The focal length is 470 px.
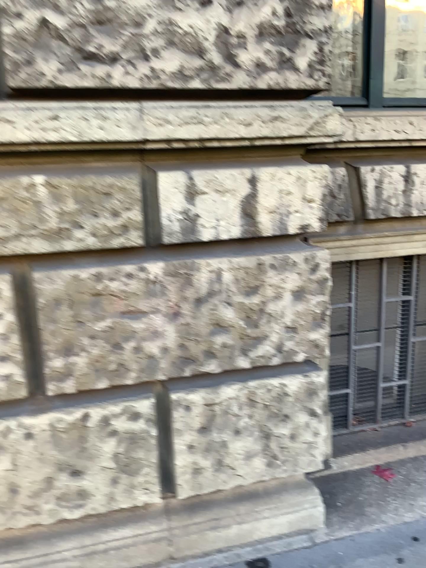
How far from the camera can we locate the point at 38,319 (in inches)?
63.4

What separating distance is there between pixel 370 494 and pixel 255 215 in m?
1.49

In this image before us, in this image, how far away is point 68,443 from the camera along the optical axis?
172 cm

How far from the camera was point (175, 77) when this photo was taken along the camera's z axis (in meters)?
1.55

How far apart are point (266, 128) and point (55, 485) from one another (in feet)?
4.92

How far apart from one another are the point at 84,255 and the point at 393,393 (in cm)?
192

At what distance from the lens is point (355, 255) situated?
2281 mm

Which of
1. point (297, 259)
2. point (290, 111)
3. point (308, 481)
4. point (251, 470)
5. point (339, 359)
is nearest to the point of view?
point (290, 111)

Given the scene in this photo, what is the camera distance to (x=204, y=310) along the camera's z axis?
5.72ft

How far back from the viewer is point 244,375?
1860mm

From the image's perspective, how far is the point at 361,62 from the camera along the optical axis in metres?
2.38

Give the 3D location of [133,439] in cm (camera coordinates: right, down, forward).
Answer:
(-30, 61, 177)

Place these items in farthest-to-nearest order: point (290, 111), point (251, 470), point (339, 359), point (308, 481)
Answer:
point (339, 359) → point (308, 481) → point (251, 470) → point (290, 111)

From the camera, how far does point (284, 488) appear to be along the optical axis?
202 cm

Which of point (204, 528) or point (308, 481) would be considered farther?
point (308, 481)

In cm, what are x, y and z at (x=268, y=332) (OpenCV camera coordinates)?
(22, 21, 182)

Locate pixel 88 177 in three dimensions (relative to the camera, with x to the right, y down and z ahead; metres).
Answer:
(-0.41, -0.33, 1.55)

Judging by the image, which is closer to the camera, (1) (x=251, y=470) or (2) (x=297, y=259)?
(2) (x=297, y=259)

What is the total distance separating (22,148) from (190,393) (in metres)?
1.04

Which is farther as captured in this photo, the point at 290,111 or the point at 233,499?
the point at 233,499

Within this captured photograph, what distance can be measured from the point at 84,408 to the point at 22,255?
0.59 m

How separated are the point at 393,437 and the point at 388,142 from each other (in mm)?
1573

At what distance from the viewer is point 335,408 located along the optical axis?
2.58 metres
